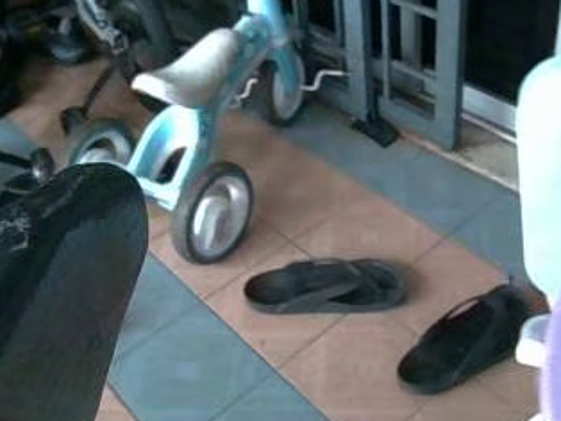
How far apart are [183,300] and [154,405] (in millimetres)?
193

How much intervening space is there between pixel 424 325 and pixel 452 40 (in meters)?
0.50

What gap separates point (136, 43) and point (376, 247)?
0.70m

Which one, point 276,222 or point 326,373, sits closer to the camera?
point 326,373

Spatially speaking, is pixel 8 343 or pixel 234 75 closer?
pixel 8 343

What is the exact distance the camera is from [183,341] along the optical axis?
1.17 m

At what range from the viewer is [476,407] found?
39.96 inches

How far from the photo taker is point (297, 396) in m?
1.07

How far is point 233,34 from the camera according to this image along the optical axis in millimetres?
1332

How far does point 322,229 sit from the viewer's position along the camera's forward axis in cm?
130.7

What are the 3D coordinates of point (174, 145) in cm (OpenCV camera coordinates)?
(-19.4, -12.2, 134.4)

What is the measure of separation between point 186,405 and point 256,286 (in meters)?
0.22

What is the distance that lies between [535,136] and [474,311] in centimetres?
66.3

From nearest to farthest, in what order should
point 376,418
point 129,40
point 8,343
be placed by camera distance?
point 8,343, point 376,418, point 129,40

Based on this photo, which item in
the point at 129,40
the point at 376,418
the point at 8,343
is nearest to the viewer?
the point at 8,343

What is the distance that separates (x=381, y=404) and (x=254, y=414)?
0.591 feet

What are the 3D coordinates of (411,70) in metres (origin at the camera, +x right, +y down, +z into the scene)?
(0.254, -0.275, 1.393)

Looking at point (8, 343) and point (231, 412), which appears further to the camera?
point (231, 412)

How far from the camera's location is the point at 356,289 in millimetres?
1157

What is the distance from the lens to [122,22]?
59.66 inches

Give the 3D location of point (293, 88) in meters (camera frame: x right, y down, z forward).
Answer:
(0.026, -0.254, 1.488)

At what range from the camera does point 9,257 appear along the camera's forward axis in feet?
0.24

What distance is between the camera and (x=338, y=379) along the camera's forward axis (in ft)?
3.54
